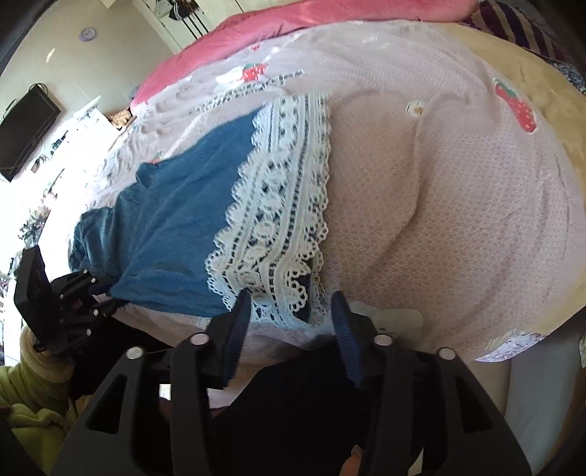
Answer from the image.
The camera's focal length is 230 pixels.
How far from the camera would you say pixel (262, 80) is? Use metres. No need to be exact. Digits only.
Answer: 0.33
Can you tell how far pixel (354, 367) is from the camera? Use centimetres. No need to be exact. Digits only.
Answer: 7
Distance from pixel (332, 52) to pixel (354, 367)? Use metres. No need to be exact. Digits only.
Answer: 0.43
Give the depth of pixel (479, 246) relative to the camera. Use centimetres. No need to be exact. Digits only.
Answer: 10
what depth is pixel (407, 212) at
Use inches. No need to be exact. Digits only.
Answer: 5
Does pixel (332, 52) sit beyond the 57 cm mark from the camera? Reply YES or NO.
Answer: NO
